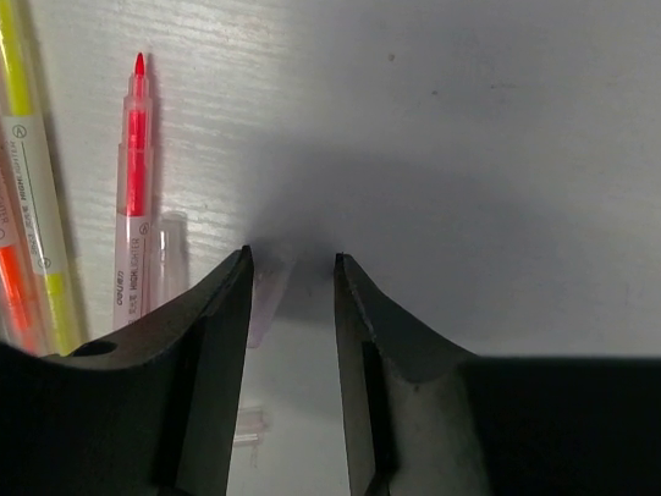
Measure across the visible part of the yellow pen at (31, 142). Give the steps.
Real size ≈ 1.1 cm
Opposite edges: (6, 147), (46, 140)
Size in pixels = sqrt((46 - 6)^2 + (147 - 140)^2) = 41 px
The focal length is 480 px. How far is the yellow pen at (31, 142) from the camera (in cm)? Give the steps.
Depth = focal length * real size / size in pixels = 480 * 1.1 / 41 = 12.9 cm
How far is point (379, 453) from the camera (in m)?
0.064
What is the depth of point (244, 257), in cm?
13.7
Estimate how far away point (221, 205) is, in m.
0.147
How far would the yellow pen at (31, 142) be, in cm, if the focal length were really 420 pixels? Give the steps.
Depth = focal length * real size / size in pixels = 420 * 1.1 / 41 = 11.3 cm
